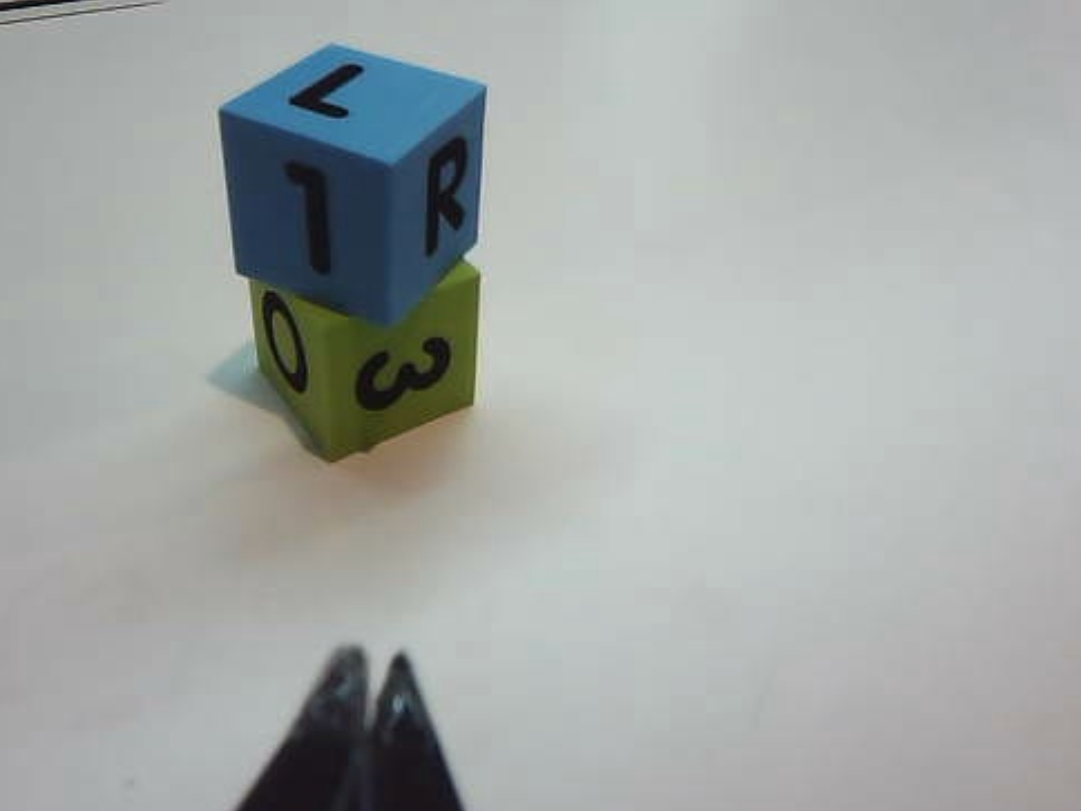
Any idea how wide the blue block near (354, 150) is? About 7.1 cm.
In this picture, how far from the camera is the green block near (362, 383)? About 28.2 cm.
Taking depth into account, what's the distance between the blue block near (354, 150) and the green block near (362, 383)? About 7.4 cm.
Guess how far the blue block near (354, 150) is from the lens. About 23.8 cm.
